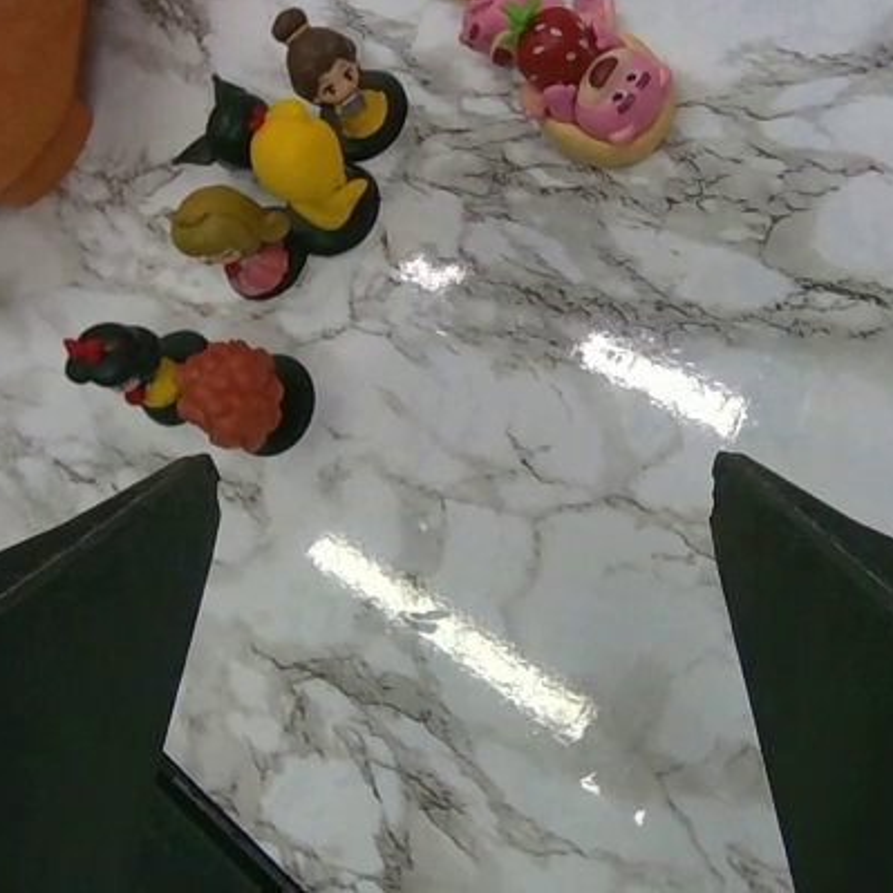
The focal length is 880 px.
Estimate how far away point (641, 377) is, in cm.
34.4
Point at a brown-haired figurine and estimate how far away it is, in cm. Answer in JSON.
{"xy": [363, 104], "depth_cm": 39.5}
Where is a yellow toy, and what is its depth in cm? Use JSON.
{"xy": [298, 164], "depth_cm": 36.0}
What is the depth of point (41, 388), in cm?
45.3
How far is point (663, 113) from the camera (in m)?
0.35
